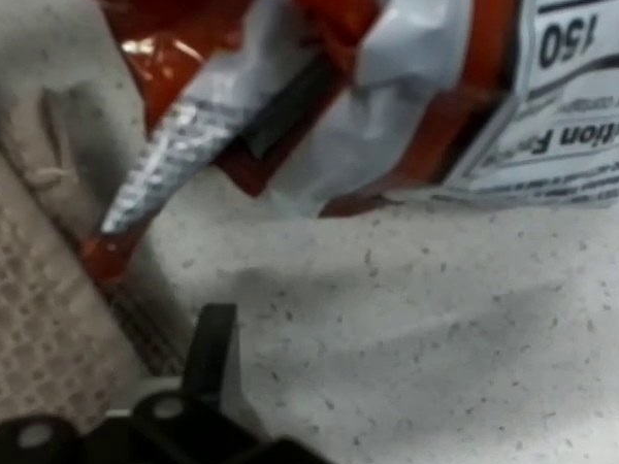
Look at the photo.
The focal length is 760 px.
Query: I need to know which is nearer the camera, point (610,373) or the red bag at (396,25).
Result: Closer: the red bag at (396,25)
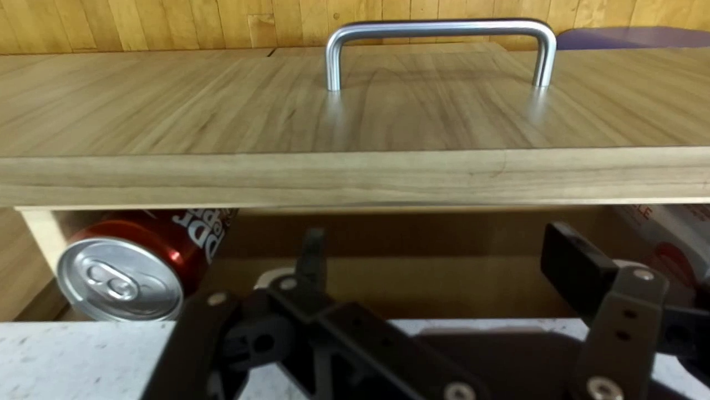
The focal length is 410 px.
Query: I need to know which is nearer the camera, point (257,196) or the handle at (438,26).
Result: Closer: point (257,196)
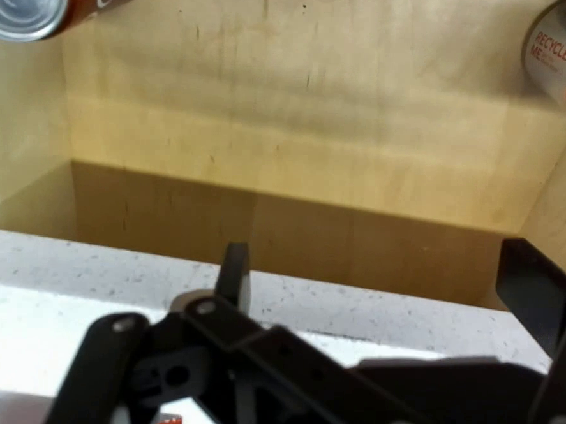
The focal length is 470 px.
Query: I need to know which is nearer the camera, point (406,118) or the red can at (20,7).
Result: Closer: the red can at (20,7)
